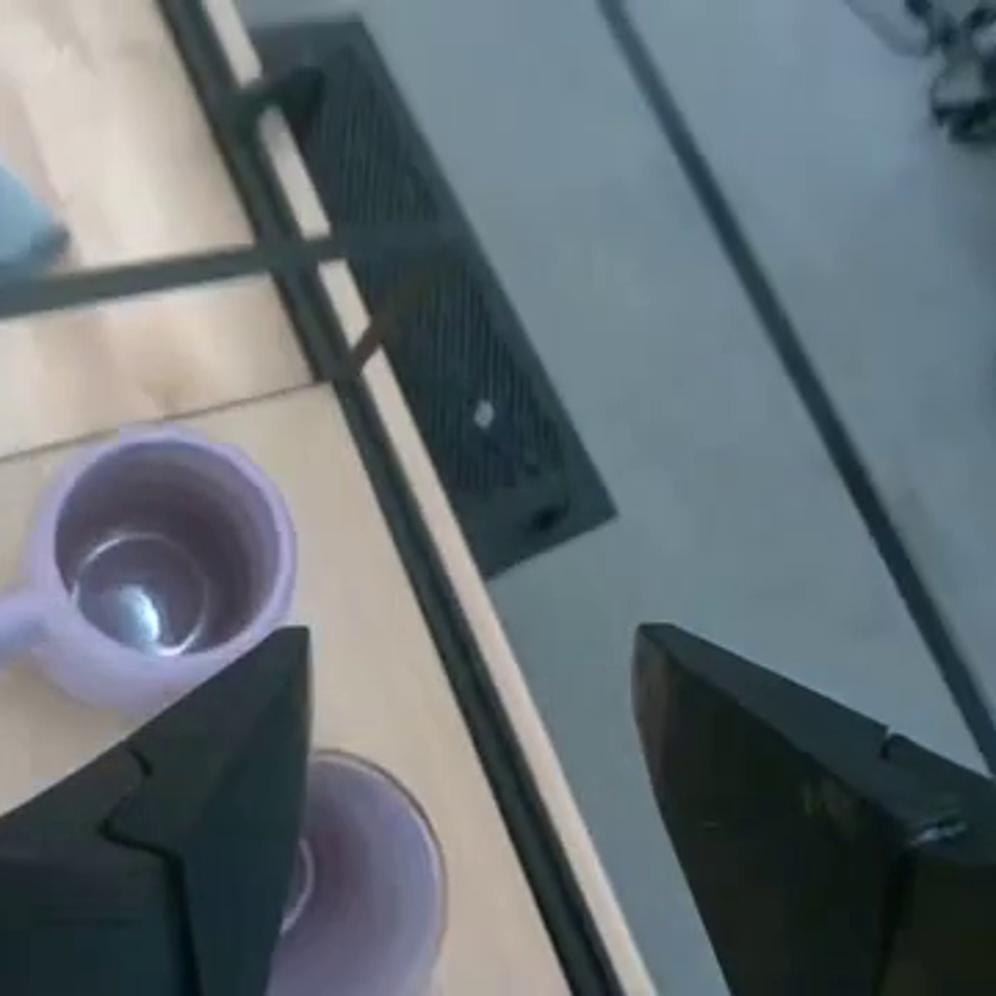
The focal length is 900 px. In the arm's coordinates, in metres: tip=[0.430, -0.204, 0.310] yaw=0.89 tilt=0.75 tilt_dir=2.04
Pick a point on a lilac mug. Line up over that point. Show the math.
Lilac mug: pixel (148, 596)
Going straight down, the gripper lands at: (149, 752)
Offset right in the picture ~ -0.012 m
Offset up in the picture ~ 0.059 m
Picture right, in the arm's axes = (cos(yaw), sin(yaw)) = (cos(0.89), sin(0.89)) = (0.629, 0.777)
Picture up, in the arm's axes = (-sin(yaw), cos(yaw)) = (-0.777, 0.629)
Move = offset right * picture right + offset up * picture up = -0.012 * (0.629, 0.777) + 0.059 * (-0.777, 0.629) = (-0.053, 0.028) m
Goal = tip + move = (0.430, -0.204) + (-0.053, 0.028) = (0.377, -0.176) m
Length of the move = sqrt((-0.053)**2 + 0.028**2) = 0.060 m
Lined up already (within 0.02 m)? 0.060 >= 0.02, so no
